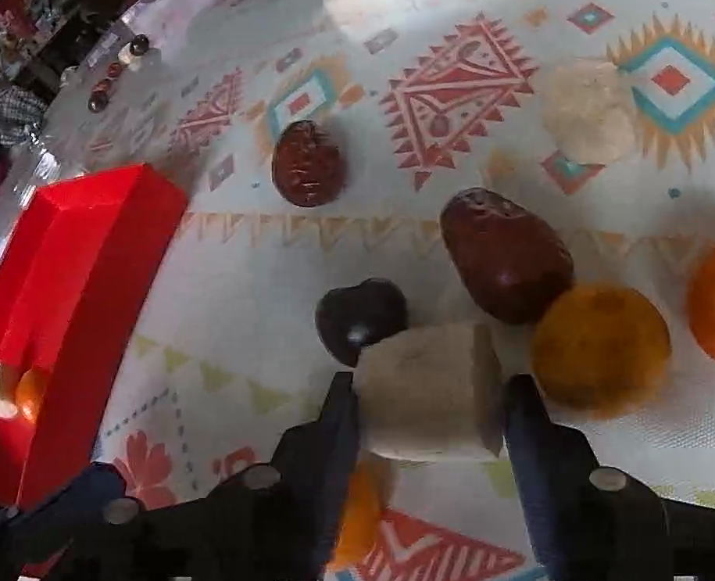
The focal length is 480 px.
How much further from the camera does the dark fruit at [360, 318] appear to be than the date at [502, 254] in centimeters? Reply in plain English.
=> by 2 centimetres
Depth to the surface at [173, 153], please. I need it in centimeters. Reply in plain English.
=> Close to 30 centimetres.
distance from camera to the pale fruit chunk at [429, 395] in centimeters? Reply in plain English.
=> Around 11 centimetres.
how far away is the surface at [105, 453] from the camera in this shot
I need it in centimeters. Reply in plain English.
=> Estimated at 21 centimetres.
